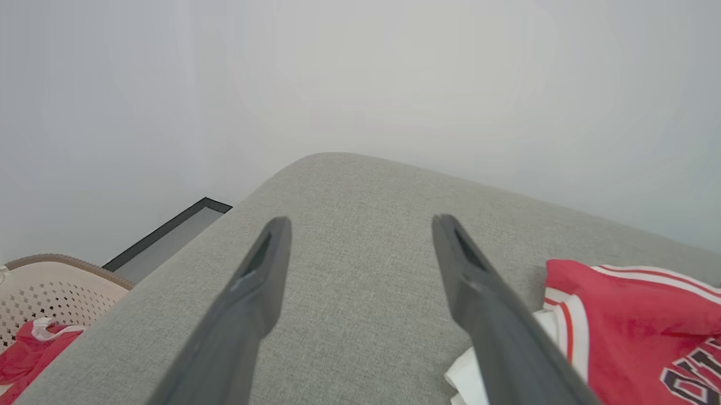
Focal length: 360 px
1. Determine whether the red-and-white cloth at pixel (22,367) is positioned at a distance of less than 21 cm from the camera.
No.
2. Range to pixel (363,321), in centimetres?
~26.6 cm.
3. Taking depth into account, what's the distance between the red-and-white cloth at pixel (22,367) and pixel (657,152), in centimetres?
~101.0 cm.
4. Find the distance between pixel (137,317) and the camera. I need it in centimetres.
~27.3 cm.
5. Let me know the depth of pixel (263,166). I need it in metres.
~0.792 m.
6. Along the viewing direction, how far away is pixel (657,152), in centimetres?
~51.1 cm.
